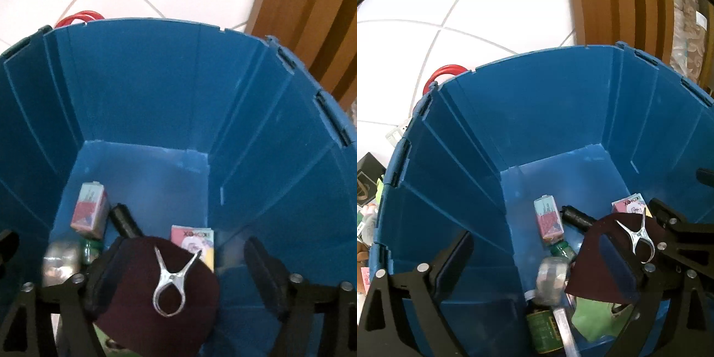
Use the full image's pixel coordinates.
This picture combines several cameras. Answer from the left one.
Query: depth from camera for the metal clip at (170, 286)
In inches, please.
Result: Around 9.2 in.
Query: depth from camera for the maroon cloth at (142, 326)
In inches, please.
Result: Around 7.7 in.
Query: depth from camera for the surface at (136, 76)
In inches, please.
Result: Around 12.2 in.
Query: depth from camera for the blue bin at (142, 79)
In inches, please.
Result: Around 12.4 in.
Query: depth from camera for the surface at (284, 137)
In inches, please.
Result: Around 6.8 in.
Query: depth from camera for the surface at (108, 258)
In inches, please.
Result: Around 3.5 in.
